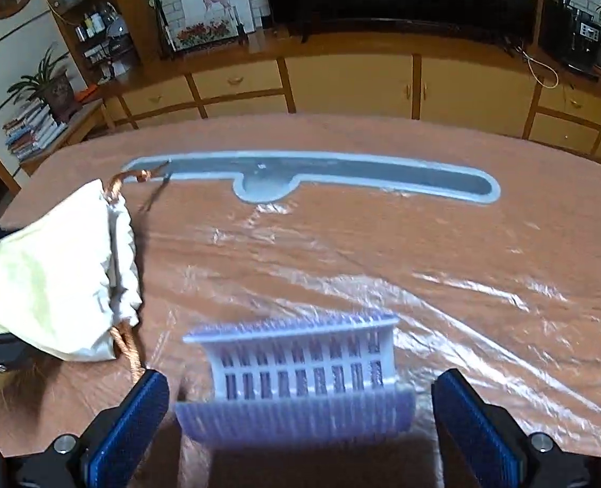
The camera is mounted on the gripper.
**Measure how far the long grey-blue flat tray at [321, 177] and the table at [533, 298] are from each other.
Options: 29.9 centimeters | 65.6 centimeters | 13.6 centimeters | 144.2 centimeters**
13.6 centimeters

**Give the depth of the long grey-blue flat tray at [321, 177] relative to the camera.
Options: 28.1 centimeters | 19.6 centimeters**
19.6 centimeters

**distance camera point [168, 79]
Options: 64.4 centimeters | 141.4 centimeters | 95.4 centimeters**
141.4 centimeters

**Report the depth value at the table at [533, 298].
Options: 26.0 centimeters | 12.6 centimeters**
12.6 centimeters

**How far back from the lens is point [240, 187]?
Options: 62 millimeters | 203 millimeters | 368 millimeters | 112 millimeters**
203 millimeters

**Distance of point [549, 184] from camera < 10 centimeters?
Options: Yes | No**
No

